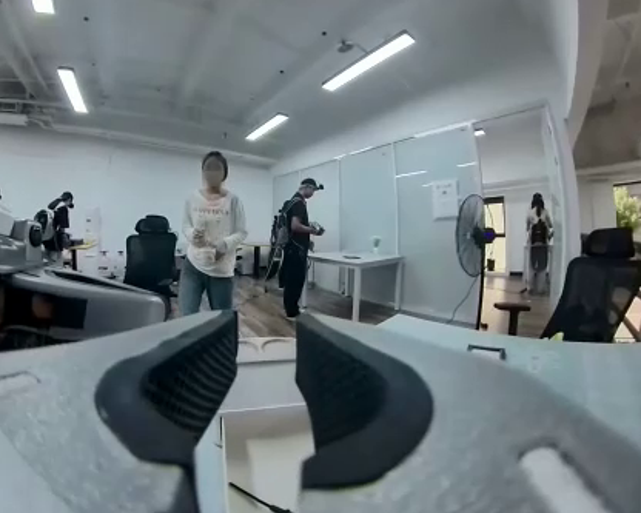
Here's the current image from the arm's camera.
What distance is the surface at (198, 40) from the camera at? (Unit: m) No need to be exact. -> 2.1 m
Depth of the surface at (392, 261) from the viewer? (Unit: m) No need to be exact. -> 3.4 m
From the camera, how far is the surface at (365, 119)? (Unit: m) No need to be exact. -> 3.7 m
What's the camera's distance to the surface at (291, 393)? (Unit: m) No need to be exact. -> 0.4 m
